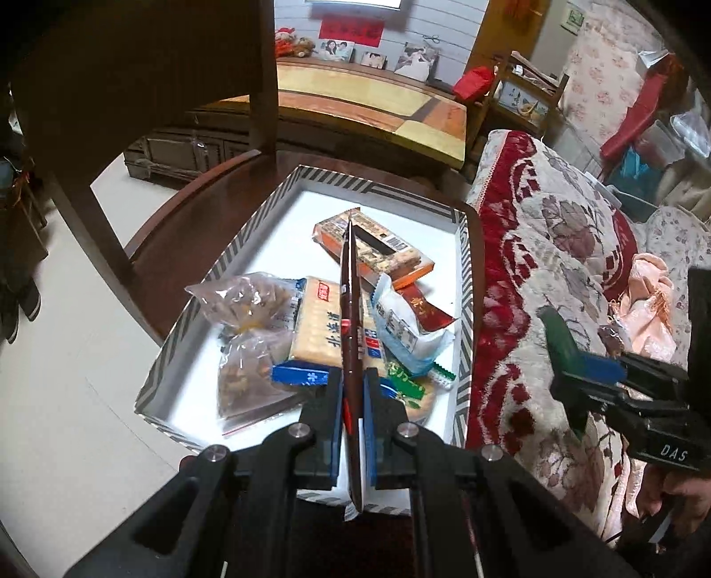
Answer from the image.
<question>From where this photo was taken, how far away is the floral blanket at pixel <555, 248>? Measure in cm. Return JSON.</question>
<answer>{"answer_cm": 40.1}</answer>
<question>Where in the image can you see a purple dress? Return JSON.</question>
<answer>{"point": null}</answer>
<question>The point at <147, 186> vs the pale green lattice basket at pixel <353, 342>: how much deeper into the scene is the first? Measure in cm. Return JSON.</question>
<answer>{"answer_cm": null}</answer>
